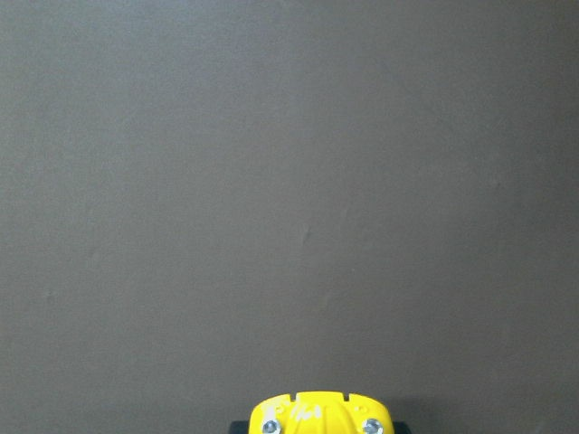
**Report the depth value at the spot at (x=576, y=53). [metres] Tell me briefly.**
About 0.200 m.

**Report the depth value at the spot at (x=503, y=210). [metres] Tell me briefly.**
About 0.195 m.

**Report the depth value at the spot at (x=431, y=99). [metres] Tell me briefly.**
About 0.201 m.

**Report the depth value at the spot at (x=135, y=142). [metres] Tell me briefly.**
About 0.205 m.

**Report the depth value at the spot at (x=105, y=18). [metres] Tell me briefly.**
About 0.211 m.

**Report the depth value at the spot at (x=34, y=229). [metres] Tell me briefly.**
About 0.203 m.

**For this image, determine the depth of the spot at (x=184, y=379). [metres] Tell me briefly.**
Depth: 0.194 m.

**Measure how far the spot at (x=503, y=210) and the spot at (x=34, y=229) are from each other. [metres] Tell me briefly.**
Looks like 0.222 m.

